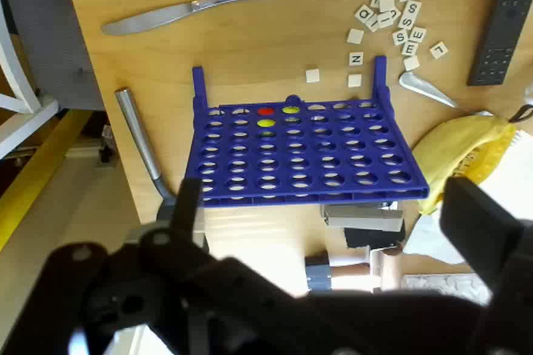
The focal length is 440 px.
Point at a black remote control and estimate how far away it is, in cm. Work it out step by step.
Position in the image: (507, 22)
Opposite edges: (487, 15), (523, 28)
Apparent size = √((523 − 487)² + (28 − 15)²) = 38 px
True size ≈ 5.0 cm
Distance from the camera = focal length × true size ÷ apparent size = 440 × 5.0 ÷ 38 = 57.9 cm
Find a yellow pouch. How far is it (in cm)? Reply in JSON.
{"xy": [447, 151], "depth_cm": 68.6}
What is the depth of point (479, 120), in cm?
66.9
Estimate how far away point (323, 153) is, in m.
0.529
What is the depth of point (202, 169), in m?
0.526
